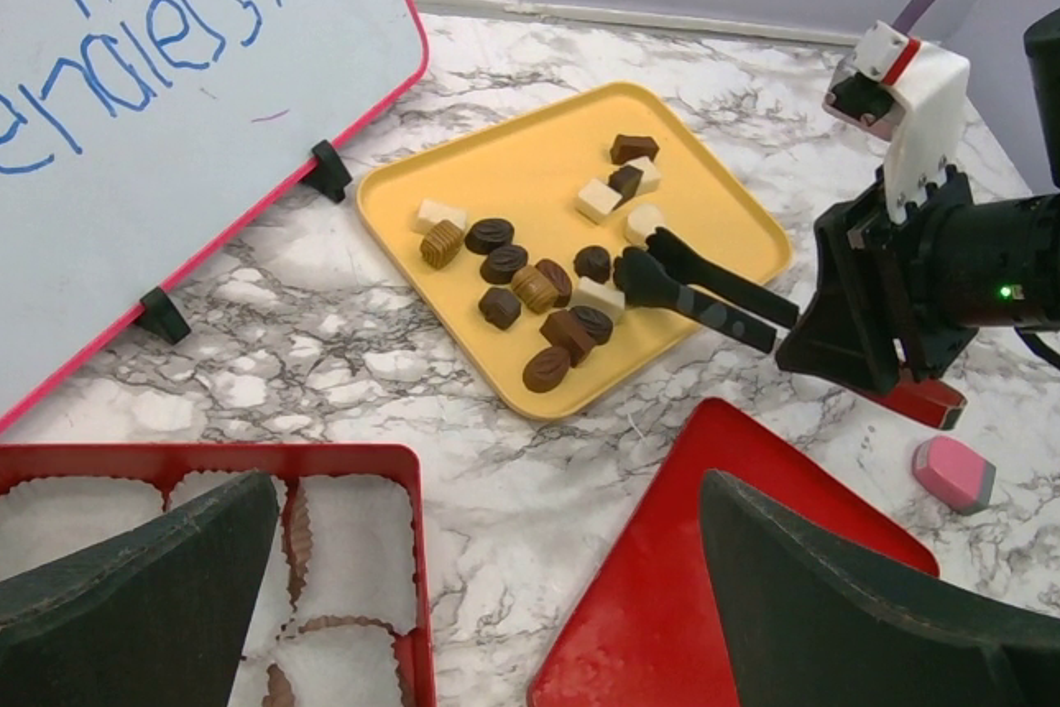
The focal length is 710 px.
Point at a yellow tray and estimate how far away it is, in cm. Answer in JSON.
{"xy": [510, 173], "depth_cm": 54.5}
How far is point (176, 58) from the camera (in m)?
0.385
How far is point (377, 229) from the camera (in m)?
0.474
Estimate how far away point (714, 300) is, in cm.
45.8
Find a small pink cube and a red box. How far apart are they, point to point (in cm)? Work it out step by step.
Small pink cube: pixel (955, 474), depth ~ 51.5 cm
Red box: pixel (156, 462), depth ~ 34.5 cm
Difference in the image plane ~ 49.5 cm
Depth difference = 51.5 - 34.5 = 17.0 cm
Distance = sqrt(difference in the image plane**2 + depth difference**2) = sqrt(49.5**2 + 17.0**2) = 52.3 cm
